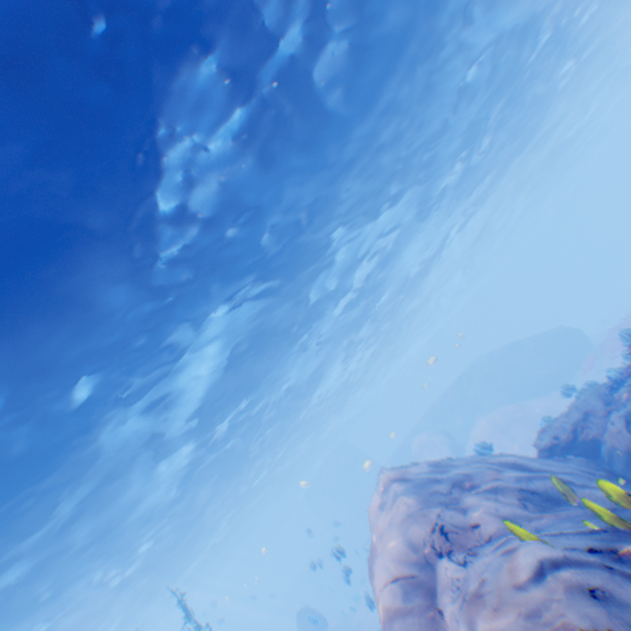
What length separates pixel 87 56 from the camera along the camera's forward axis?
743cm

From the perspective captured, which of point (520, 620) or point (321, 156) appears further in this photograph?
point (321, 156)

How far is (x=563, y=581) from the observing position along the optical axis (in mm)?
4200

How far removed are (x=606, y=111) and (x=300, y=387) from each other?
44.7m

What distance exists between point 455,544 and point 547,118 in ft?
114

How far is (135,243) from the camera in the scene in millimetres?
11001

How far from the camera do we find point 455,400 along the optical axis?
42.3 m

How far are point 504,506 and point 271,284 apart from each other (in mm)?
12226

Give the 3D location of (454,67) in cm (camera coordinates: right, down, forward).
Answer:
(470, -866, 1842)

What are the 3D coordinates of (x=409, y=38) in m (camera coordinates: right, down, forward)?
(2.56, -7.82, 14.76)

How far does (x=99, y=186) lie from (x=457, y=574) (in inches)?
333

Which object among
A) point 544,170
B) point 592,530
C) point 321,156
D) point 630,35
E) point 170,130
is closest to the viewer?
point 592,530

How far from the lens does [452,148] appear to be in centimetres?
2413

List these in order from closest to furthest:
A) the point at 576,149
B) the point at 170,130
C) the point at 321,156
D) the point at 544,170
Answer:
the point at 170,130, the point at 321,156, the point at 544,170, the point at 576,149

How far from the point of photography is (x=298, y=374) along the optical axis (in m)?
29.3

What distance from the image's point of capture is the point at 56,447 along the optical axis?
13.8 m

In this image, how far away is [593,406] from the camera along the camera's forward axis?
11960mm

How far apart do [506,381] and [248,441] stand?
20158mm

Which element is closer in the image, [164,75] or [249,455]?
[164,75]

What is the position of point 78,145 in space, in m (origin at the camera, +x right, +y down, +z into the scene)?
(-4.08, -2.92, 8.26)

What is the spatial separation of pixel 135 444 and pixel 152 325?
647cm

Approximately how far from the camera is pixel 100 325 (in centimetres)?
1189

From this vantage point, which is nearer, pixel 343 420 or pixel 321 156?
pixel 321 156
